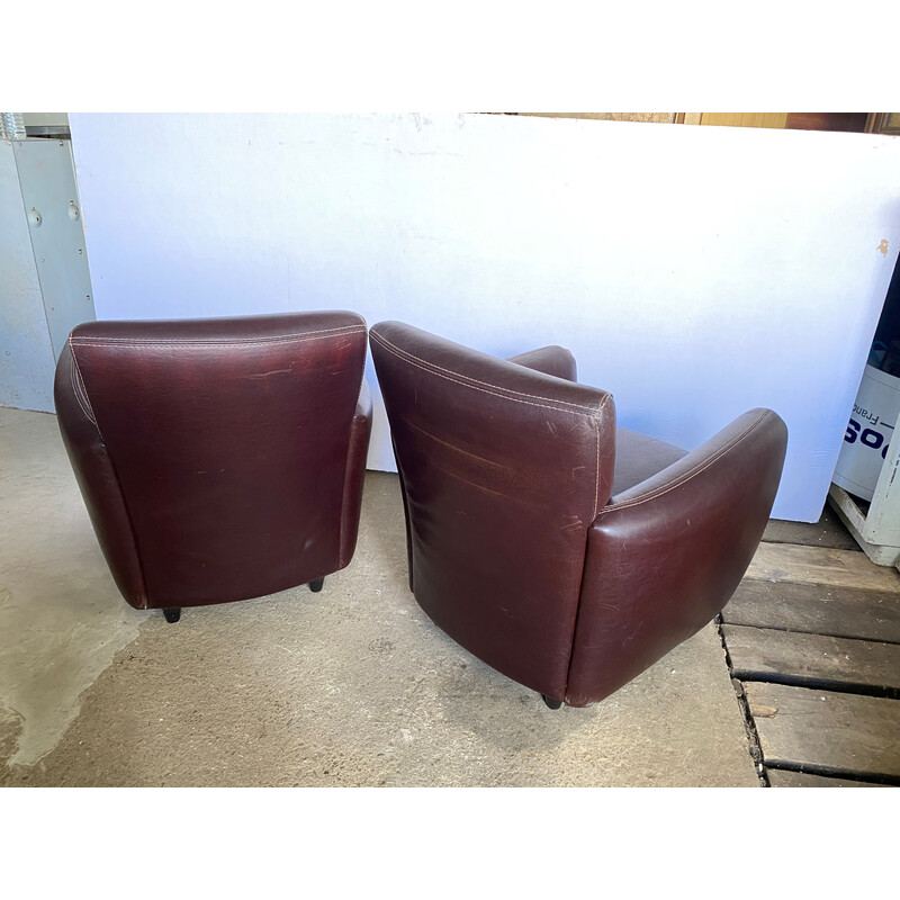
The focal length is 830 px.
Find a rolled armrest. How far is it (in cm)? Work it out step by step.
Location: (673, 554)
Endpoints: (567, 700), (774, 414)
Size in the image = √((774 - 567)² + (700 - 414)²) = 353 px
Physical size ≈ 67.3 cm
Distance = focal length × physical size / size in the image = 830 × 67.3 / 353 = 158.2 cm
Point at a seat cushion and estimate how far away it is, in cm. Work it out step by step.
Location: (640, 458)
Endpoints: (613, 475), (673, 444)
Size in the image = √((673 - 613)² + (475 - 444)²) = 68 px
Physical size ≈ 16.0 cm
Distance = focal length × physical size / size in the image = 830 × 16.0 / 68 = 195.3 cm
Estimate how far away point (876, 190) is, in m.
2.193
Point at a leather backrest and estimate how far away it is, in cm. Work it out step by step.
Location: (495, 494)
Endpoints: (458, 345), (546, 690)
Size in the image = √((546 - 458)² + (690 - 345)²) = 356 px
Physical size ≈ 66.3 cm
Distance = focal length × physical size / size in the image = 830 × 66.3 / 356 = 154.6 cm
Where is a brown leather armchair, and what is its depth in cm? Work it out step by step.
Location: (563, 514)
Endpoints: (387, 413), (725, 602)
Size in the image = √((725 - 387)² + (602 - 413)²) = 387 px
Physical size ≈ 73.1 cm
Distance = focal length × physical size / size in the image = 830 × 73.1 / 387 = 156.8 cm
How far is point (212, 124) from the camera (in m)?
2.419
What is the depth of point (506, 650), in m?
1.703
